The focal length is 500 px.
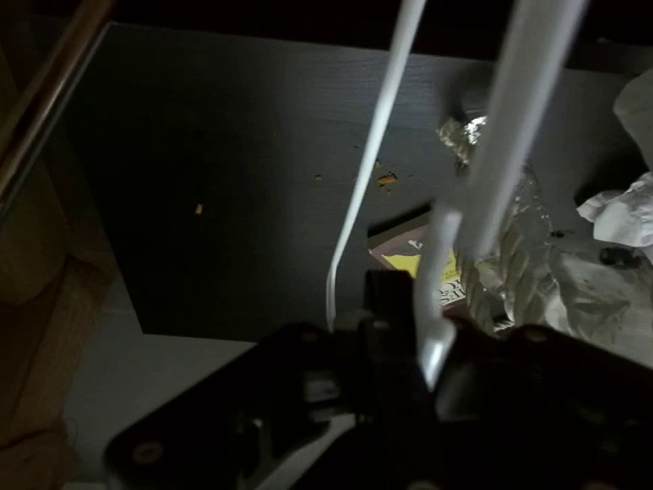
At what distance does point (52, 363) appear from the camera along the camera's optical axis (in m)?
0.763

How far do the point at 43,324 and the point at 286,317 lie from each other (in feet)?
1.273

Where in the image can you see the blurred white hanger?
(515,123)

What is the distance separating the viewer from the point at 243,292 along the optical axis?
0.695 meters

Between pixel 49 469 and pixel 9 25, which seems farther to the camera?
pixel 49 469

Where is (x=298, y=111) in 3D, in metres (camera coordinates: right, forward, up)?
(-0.026, 0.459, 0.122)

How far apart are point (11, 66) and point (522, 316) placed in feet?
2.171

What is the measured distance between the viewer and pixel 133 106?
0.459 meters

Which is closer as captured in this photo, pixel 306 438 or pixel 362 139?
pixel 306 438

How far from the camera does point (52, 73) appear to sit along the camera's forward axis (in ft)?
1.144

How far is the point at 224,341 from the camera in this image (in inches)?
32.38

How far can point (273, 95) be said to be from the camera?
0.446 metres

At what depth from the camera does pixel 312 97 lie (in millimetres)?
447

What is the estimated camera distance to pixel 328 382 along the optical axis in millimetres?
121

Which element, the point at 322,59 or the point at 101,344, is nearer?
the point at 322,59

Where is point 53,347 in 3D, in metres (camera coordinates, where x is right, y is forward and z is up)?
(-0.431, 0.763, -0.162)

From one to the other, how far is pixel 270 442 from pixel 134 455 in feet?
0.110

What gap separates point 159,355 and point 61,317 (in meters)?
0.202
